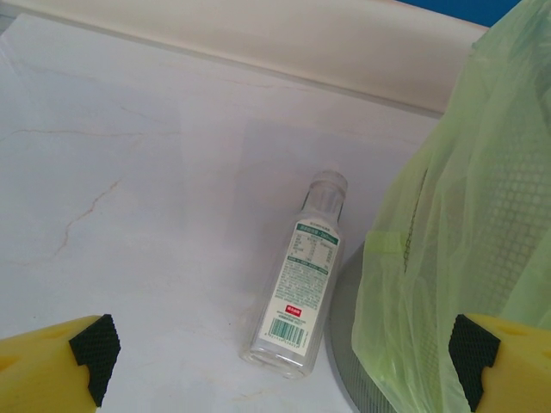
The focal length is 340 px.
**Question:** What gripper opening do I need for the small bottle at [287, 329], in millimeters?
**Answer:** Approximately 52 mm

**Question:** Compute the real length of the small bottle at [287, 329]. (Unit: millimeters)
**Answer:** Approximately 207 mm

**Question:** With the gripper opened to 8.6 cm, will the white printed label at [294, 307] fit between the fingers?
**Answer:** Yes

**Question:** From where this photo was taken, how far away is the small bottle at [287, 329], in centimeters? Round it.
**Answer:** Approximately 26 cm

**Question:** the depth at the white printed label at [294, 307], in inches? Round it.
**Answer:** Approximately 10 in

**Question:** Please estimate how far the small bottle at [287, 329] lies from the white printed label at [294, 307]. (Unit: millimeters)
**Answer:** Approximately 17 mm

